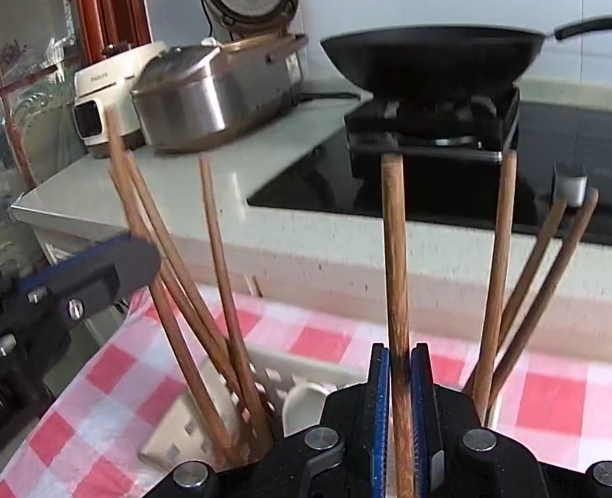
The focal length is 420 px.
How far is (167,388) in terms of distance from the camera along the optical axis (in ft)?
1.333

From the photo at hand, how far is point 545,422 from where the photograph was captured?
273mm

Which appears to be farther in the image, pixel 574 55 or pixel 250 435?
pixel 574 55

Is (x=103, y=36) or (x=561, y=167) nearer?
(x=561, y=167)

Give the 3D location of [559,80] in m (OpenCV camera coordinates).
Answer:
(0.476, -0.338, 0.655)

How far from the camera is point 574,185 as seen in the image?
32.3 cm

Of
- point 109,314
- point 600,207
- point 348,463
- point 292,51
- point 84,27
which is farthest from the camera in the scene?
point 84,27

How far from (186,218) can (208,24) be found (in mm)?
776

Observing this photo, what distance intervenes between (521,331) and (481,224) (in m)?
0.241

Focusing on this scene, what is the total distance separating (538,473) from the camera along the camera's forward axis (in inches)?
2.36

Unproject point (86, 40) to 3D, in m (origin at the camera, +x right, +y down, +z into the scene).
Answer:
(-0.713, -0.622, 1.046)

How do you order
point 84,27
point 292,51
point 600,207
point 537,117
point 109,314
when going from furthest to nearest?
point 84,27, point 109,314, point 292,51, point 537,117, point 600,207

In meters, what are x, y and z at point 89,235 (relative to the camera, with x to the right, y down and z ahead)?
(-0.367, -0.024, 0.632)

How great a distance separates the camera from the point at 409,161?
50.4 cm

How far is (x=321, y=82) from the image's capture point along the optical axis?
925 mm

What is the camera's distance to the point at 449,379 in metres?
0.336

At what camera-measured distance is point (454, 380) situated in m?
0.333

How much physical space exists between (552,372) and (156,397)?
0.387 metres

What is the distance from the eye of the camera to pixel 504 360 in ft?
0.477

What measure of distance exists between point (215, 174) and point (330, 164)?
0.190 metres

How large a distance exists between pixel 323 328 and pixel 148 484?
0.239m

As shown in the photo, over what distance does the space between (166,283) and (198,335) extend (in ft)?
0.106

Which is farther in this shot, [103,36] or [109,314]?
[103,36]
